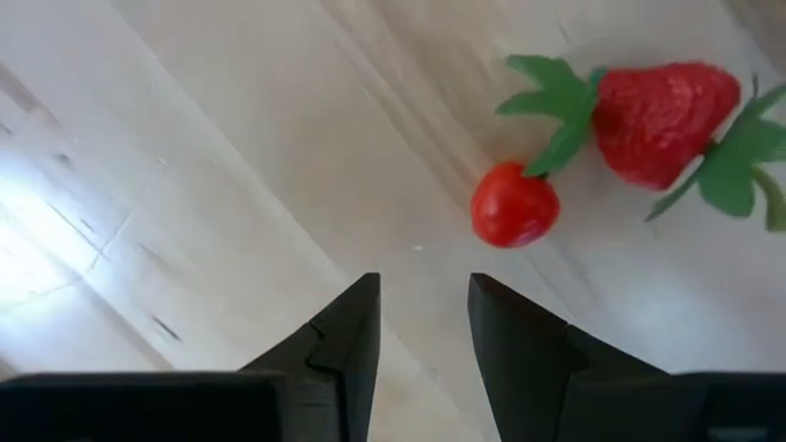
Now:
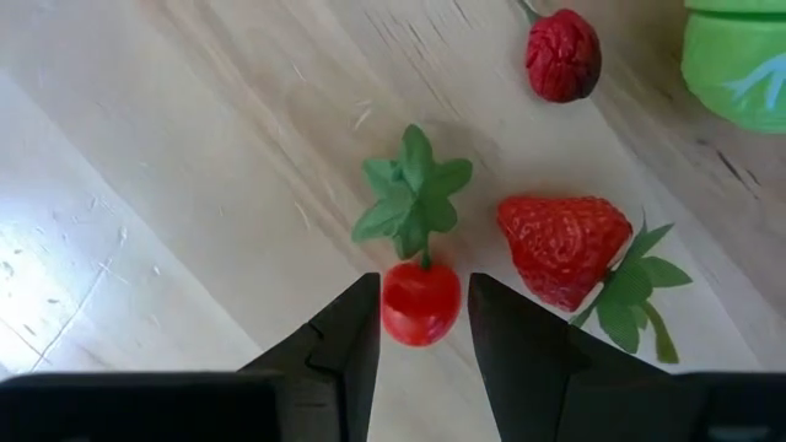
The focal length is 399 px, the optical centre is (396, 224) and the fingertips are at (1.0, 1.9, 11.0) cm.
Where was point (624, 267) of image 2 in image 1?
[729, 138]
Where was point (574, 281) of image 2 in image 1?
[672, 152]
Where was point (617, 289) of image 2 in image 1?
[720, 161]
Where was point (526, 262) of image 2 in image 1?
[615, 140]
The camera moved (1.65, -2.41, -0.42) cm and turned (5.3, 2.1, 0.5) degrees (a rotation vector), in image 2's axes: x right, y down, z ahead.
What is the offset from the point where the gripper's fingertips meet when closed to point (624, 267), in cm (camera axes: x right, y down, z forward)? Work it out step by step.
In image 1: (729, 138)
Lens distortion: small
Without the rotation = (729, 138) rotated by (-5.3, -2.1, -0.5) degrees = (700, 175)
Parallax in y = 175 - 267 = -92 px
Pixels from centre = 175 - 224 = -49 px
Depth = (focal length * move down - pixels from centre * move ahead) / parallax = (399 * (-2.41) - (-49) * (-0.42)) / (-92) = (-961.59 - 20.58) / (-92) = -982.17 / (-92) = 10.7 cm
Right of the camera = (x - centre x) * depth / focal length = (624 - 396) * 10.7 / 399 = 6.1 cm
Down from the camera = (y - centre y) * depth / focal length = (267 - 224) * 10.7 / 399 = 1.2 cm
Offset = (right, down, depth) - fingertips = (6.1, 1.2, 10.7) - (1.0, 1.9, 11.0) = (5.1, -0.7, -0.3) cm
Between the fingers? no
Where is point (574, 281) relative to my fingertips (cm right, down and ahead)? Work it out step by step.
In image 1: (672, 152)
Lens distortion: small
Without the rotation = (672, 152) rotated by (-5.3, -2.1, -0.5) degrees = (647, 189)
Parallax in y = 189 - 281 = -92 px
Pixels from centre = 189 - 224 = -35 px
Depth = (focal length * move down - pixels from centre * move ahead) / parallax = (399 * (-2.41) - (-35) * (-0.42)) / (-92) = (-961.59 - 14.7) / (-92) = -976.29 / (-92) = 10.6 cm
Right of the camera = (x - centre x) * depth / focal length = (574 - 396) * 10.6 / 399 = 4.7 cm
Down from the camera = (y - centre y) * depth / focal length = (281 - 224) * 10.6 / 399 = 1.5 cm
Offset = (right, down, depth) - fingertips = (4.7, 1.5, 10.6) - (1.0, 1.9, 11.0) = (3.7, -0.4, -0.4) cm
Between the fingers? maybe
